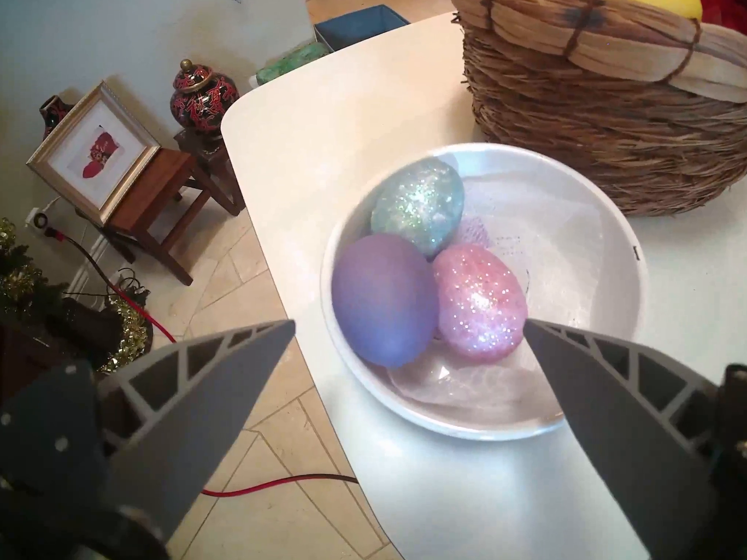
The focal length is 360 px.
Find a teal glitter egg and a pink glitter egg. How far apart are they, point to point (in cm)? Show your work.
Teal glitter egg: pixel (418, 205), depth ~ 15.9 cm
Pink glitter egg: pixel (481, 302), depth ~ 13.7 cm
Difference in the image plane ~ 4.5 cm
Depth difference = 15.9 - 13.7 = 2.2 cm
Straight-line distance = sqrt(difference in the image plane**2 + depth difference**2) = sqrt(4.5**2 + 2.2**2) = 5.0 cm
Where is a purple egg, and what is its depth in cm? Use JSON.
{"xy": [384, 304], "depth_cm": 12.0}
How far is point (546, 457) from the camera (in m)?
0.15
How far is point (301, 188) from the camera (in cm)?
25.3
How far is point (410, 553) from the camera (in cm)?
13.1
